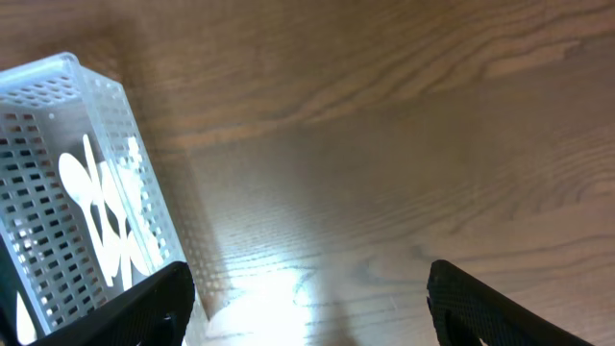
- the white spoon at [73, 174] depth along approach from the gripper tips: 0.25m
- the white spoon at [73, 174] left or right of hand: Left
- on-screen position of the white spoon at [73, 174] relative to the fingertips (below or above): Above
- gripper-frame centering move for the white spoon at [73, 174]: Left: 0.27m, down: 0.08m
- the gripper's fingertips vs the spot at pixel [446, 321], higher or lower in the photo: Higher
